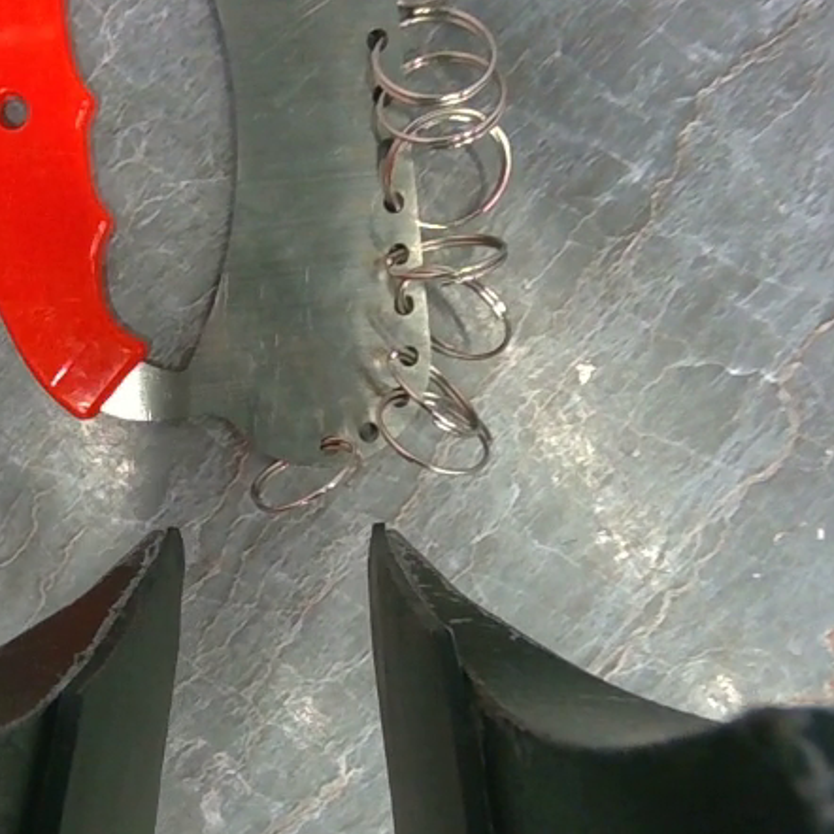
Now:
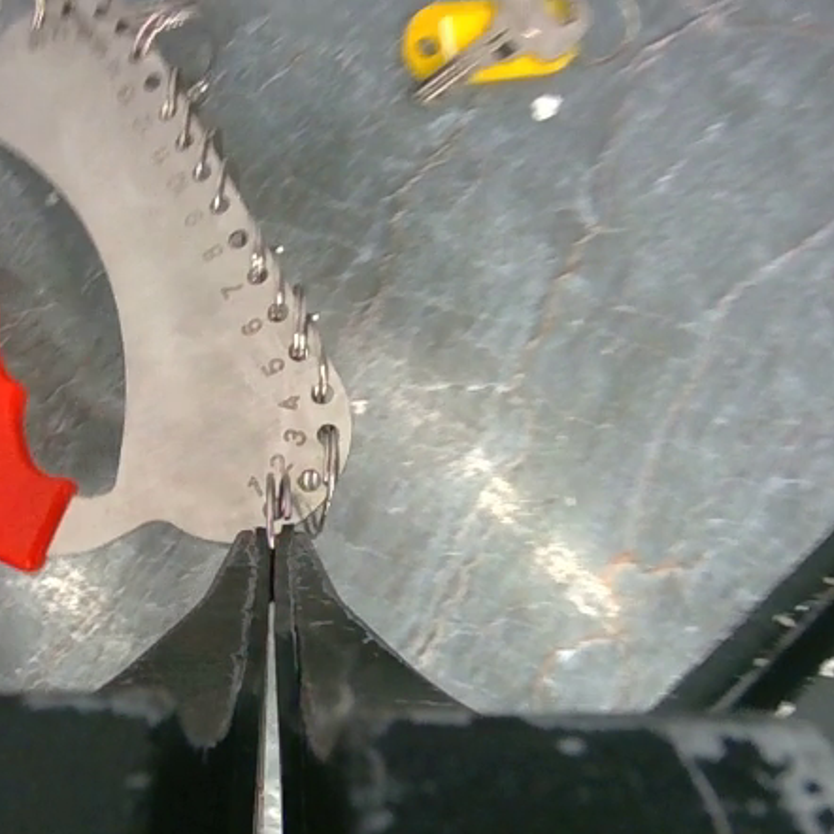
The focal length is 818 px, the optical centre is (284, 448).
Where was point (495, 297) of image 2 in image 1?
[791, 257]
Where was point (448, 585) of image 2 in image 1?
[644, 610]
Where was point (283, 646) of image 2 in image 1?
on the gripper
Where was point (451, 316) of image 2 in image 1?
[729, 273]
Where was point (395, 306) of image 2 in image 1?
[659, 249]
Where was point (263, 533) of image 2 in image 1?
moved
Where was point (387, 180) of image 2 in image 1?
[688, 74]
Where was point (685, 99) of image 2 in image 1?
out of view
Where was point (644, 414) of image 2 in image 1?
out of view
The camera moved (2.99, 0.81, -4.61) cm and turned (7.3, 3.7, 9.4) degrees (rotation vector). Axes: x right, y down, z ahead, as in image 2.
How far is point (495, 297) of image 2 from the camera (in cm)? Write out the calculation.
Match in image 1: (791, 257)
Lens distortion: small
Corrected for the turn = (791, 257) rotated by (-7.3, -3.7, -9.4) degrees = (682, 298)
Disparity in x = 682 - 495 = 187 px
Pixels from centre = 682 - 284 = 398 px
Depth = (focal length · move right - pixels from centre · move ahead) / disparity = (818 · 2.99 - 398 · (-4.61)) / 187 = (2445.82 - (-1834.78)) / 187 = 4280.6 / 187 = 22.9 cm
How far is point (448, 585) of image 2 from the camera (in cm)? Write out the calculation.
Match in image 1: (644, 610)
Lens distortion: small
Corrected for the turn = (644, 610) rotated by (-7.3, -3.7, -9.4) degrees = (622, 657)
Disparity in x = 622 - 448 = 174 px
Pixels from centre = 622 - 284 = 338 px
Depth = (focal length · move right - pixels from centre · move ahead) / disparity = (818 · 2.99 - 338 · (-4.61)) / 174 = (2445.82 - (-1558.18)) / 174 = 4004 / 174 = 23.0 cm
